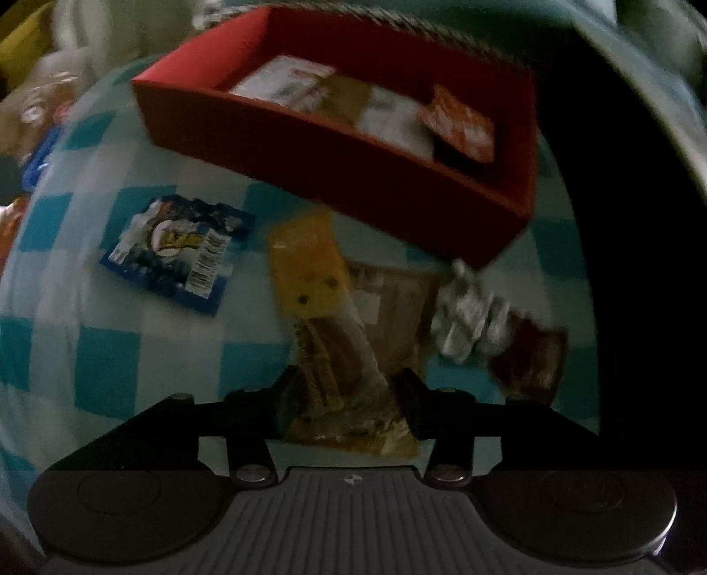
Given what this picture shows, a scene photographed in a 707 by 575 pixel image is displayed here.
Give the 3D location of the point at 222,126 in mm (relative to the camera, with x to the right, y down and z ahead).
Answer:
(-86, -111, 174)

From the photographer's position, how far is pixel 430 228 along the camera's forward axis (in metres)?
0.189

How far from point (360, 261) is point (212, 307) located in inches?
3.64

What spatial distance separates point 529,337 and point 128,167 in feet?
1.050

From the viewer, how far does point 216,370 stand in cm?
16.5

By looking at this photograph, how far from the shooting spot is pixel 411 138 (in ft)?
0.715

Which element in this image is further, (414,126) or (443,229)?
(414,126)

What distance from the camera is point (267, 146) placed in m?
0.179

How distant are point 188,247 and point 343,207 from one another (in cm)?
10.0

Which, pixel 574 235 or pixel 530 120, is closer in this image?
pixel 530 120

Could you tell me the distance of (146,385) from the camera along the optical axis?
15.6 cm

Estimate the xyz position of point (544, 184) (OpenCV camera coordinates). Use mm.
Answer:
(174, -110, 259)

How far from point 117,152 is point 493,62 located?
0.349m

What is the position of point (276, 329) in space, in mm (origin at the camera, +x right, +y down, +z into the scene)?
(-45, 15, 178)

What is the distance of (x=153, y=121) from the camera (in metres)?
0.187

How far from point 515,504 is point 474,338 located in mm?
137

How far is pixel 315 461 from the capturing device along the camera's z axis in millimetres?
152

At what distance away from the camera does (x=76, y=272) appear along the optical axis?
167 mm

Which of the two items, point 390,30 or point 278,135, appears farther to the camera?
point 390,30

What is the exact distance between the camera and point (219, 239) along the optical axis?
18.1 cm

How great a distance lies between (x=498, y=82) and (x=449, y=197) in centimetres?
17.5
